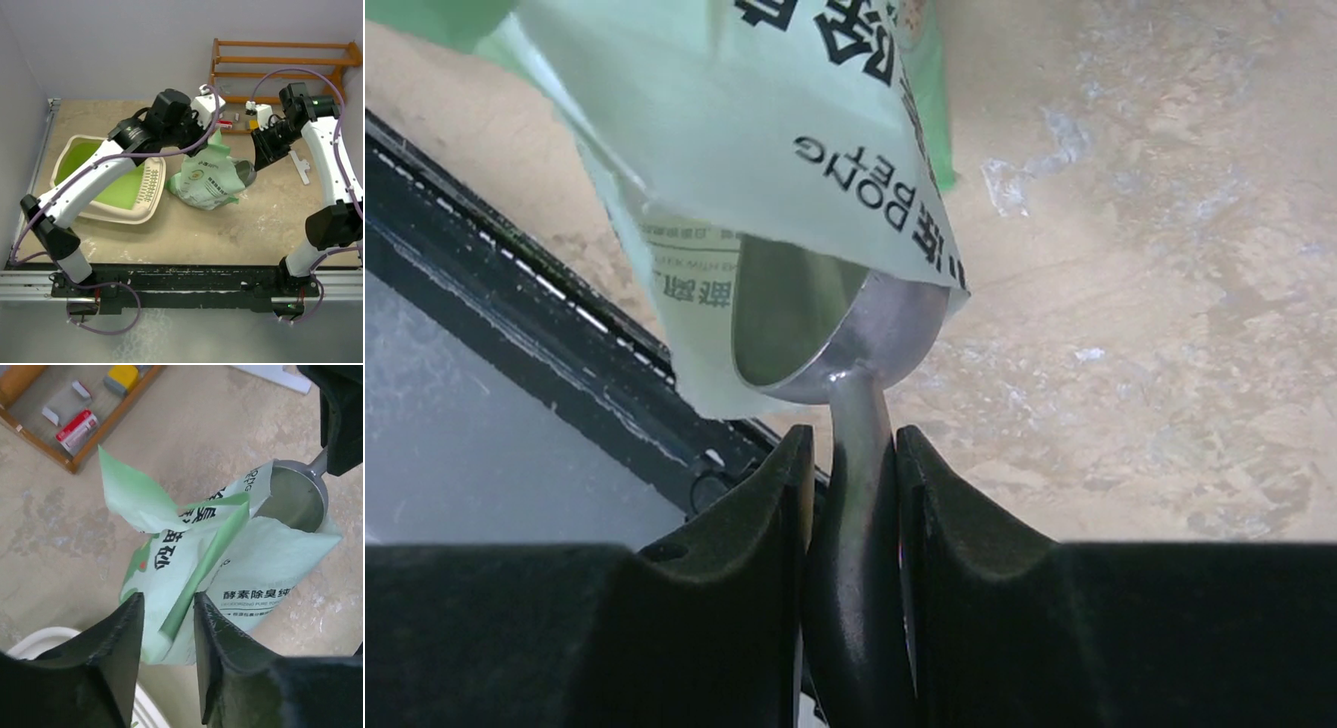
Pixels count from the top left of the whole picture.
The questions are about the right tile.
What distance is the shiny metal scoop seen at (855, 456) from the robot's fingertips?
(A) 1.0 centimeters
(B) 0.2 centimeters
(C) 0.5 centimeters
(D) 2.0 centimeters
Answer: (D)
